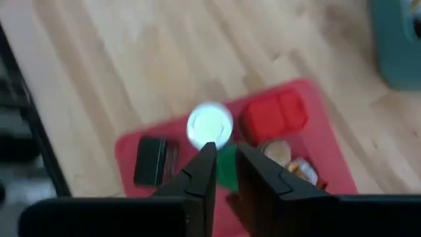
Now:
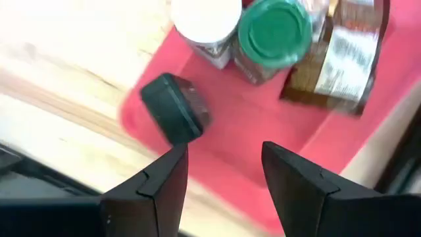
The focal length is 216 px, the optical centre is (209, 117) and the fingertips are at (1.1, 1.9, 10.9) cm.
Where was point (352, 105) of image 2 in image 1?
out of view
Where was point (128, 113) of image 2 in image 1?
[124, 143]
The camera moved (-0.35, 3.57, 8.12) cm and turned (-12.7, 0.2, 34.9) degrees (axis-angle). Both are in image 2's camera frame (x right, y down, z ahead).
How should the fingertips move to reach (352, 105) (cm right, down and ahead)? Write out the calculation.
Same point in image 1: out of view, so can't triangulate
Estimated depth: about 19.2 cm
Right of the camera = (x - centre x) * depth / focal length = (352 - 209) * 19.2 / 216 = 12.7 cm
Down from the camera = (y - centre y) * depth / focal length = (105 - 117) * 19.2 / 216 = -1.1 cm
Offset = (right, down, depth) - fingertips = (12.7, -1.1, 19.2) - (1.1, 1.9, 10.9) = (11.6, -3.0, 8.3) cm
Is that point where the fingertips would close? no
